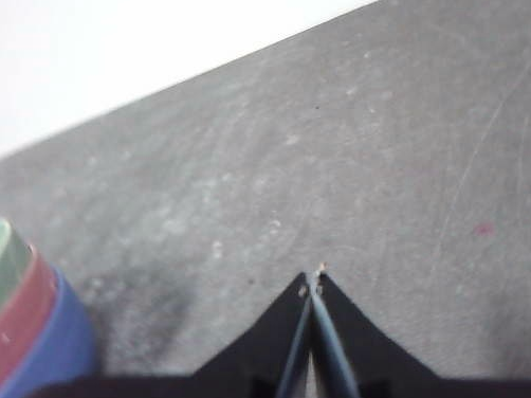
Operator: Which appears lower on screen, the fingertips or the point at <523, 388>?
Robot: the point at <523, 388>
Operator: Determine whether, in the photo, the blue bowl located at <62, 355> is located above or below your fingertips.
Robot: below
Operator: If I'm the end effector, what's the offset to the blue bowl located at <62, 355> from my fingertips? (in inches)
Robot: left: 5.3, then down: 4.2, then forward: 3.8
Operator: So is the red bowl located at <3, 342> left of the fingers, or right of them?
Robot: left
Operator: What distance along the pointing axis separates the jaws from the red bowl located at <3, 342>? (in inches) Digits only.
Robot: 3.0
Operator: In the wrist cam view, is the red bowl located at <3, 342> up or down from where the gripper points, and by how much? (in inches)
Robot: down: 3.2
